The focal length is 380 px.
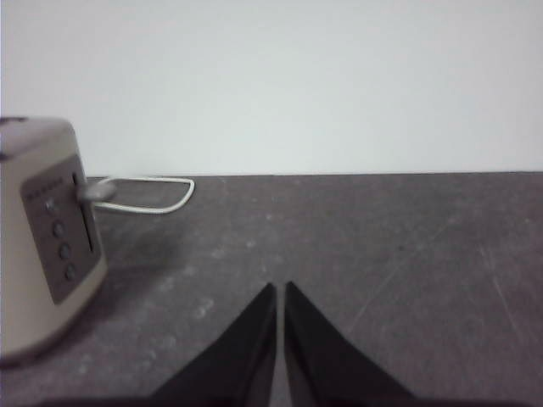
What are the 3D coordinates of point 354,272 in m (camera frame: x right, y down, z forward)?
(0.085, 0.079, 0.428)

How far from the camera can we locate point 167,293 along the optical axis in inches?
15.78

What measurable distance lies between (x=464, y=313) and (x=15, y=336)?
382 millimetres

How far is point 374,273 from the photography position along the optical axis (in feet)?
1.402

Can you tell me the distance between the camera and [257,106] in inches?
27.28

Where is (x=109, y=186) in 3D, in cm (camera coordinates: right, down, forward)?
(-15.3, -1.4, 34.7)

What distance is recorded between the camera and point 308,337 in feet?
0.281

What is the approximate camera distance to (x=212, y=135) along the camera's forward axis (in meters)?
0.718

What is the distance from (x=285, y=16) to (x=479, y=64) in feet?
1.111

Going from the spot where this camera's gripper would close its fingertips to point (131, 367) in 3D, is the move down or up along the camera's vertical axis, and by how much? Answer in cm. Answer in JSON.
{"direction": "down", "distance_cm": 10.4}

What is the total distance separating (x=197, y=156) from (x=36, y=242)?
1.509ft

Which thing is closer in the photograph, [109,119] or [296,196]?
[296,196]

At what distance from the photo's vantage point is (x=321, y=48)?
0.651 m

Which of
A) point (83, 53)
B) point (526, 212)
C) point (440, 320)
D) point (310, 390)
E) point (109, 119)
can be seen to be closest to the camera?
point (310, 390)

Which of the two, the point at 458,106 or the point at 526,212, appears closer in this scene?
the point at 526,212

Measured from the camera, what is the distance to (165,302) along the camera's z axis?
1.274 ft

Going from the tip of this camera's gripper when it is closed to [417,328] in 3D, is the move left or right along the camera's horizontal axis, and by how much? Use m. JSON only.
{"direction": "right", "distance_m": 0.123}

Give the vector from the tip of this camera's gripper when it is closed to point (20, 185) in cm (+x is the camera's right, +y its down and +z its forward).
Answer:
(-18.5, -4.2, 15.2)

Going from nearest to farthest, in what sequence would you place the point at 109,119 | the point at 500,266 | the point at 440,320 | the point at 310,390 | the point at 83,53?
the point at 310,390
the point at 440,320
the point at 500,266
the point at 83,53
the point at 109,119

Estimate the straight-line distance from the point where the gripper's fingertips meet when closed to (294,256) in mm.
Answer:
345

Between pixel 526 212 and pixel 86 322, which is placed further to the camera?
pixel 526 212

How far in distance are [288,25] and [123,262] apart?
45.4 centimetres

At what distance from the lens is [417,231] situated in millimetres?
518

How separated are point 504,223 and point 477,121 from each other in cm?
24.1

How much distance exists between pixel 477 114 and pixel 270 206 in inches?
16.21

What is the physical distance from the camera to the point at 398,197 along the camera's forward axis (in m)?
0.629

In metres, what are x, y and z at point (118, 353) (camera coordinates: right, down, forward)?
(-0.135, 0.128, 0.325)
